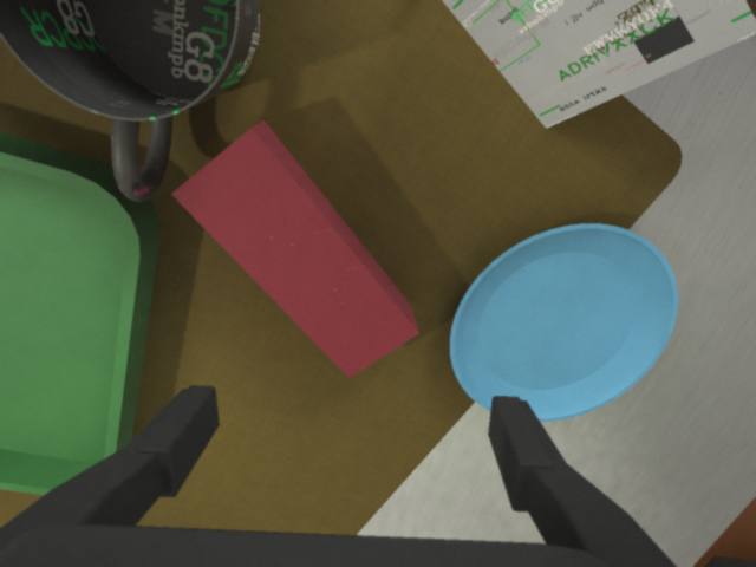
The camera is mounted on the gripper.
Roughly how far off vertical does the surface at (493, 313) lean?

90 degrees

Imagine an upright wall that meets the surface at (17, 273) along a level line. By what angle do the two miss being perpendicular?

0 degrees

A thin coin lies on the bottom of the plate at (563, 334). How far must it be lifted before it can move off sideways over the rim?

1.0cm

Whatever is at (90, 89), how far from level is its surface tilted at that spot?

87 degrees

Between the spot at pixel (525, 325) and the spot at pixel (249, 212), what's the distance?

19.6cm

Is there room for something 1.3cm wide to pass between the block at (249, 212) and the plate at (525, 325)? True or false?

true

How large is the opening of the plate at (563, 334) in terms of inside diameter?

14.9cm

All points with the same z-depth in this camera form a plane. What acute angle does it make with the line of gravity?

64 degrees

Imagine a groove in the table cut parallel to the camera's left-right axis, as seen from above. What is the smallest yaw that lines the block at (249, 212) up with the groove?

54 degrees

